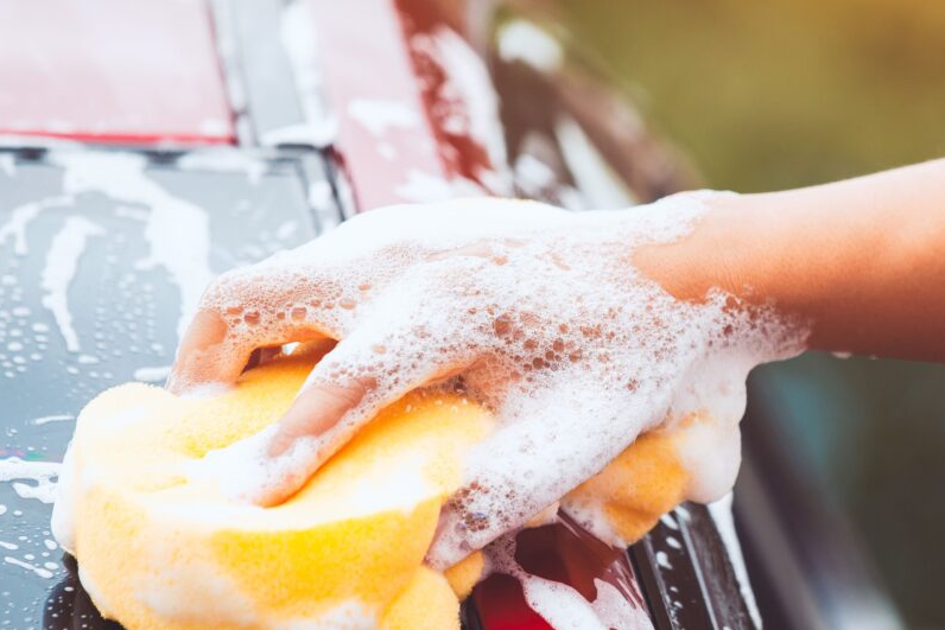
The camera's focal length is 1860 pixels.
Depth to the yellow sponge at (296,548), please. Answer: 522 millimetres
